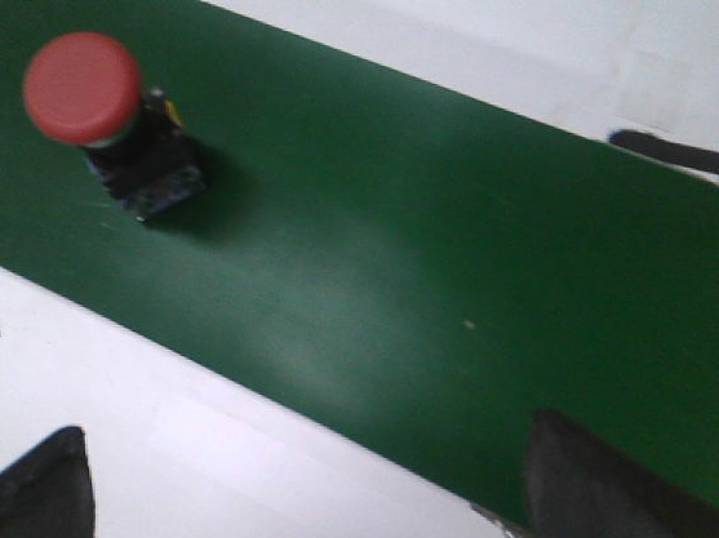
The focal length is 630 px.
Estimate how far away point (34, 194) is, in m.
0.281
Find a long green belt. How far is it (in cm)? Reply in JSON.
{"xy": [411, 261], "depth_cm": 25.4}
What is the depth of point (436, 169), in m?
0.261
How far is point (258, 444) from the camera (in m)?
0.314
